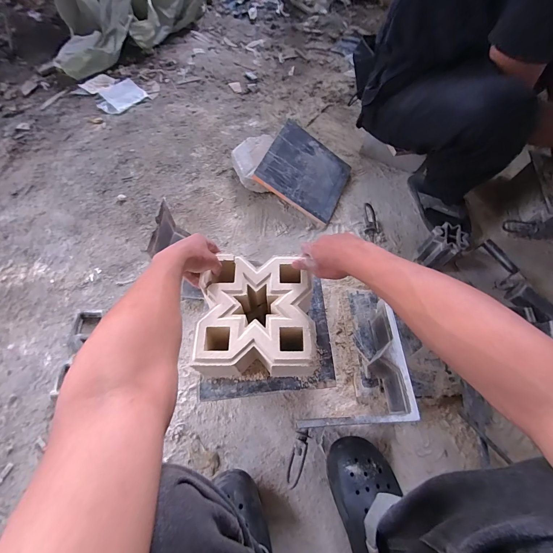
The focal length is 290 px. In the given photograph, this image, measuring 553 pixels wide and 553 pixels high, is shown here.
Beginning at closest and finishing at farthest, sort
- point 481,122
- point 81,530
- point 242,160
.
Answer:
1. point 81,530
2. point 481,122
3. point 242,160

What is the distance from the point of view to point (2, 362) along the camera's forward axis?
2.120 feet

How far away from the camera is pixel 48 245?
0.778m

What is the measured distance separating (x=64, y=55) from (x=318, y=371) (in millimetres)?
1453

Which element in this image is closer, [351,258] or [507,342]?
[507,342]

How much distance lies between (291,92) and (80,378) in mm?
1252

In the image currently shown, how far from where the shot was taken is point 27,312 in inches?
27.43

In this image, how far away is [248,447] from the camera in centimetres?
58.4

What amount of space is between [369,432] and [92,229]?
0.865m

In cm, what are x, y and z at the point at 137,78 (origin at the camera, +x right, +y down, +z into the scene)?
(-54.9, -78.3, 114.5)

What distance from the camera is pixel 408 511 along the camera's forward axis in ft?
1.188

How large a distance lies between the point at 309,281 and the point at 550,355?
34.6 cm

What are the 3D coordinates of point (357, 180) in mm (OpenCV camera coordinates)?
(261, -309, 929)

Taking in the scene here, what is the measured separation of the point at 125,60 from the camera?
45.55 inches

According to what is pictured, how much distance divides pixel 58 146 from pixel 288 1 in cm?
131.1

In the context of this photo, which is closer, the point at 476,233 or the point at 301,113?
the point at 476,233

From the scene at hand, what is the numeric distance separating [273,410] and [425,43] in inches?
32.79

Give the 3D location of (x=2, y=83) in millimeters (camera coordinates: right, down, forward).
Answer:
(-1047, -737, 1104)

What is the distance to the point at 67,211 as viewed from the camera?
0.830 m

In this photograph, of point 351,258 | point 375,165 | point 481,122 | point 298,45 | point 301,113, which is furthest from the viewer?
point 298,45

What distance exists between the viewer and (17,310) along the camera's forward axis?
2.289 feet

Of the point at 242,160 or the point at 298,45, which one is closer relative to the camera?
the point at 242,160

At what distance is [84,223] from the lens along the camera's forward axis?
0.808 metres
